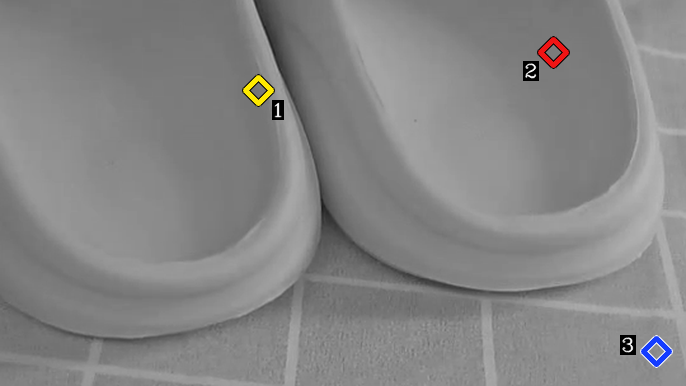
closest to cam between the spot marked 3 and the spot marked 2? spot marked 3
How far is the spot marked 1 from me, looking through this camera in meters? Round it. 0.31
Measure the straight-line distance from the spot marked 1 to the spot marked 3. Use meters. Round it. 0.12
